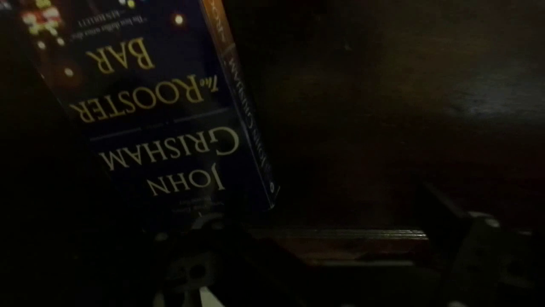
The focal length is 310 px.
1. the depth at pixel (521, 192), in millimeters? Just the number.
252
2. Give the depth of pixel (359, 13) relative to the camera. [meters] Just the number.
0.183
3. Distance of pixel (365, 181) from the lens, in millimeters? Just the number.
249
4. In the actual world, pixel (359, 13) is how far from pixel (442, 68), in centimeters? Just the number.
6.5
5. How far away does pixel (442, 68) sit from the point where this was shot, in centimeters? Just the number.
19.8
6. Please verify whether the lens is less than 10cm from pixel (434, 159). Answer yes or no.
No
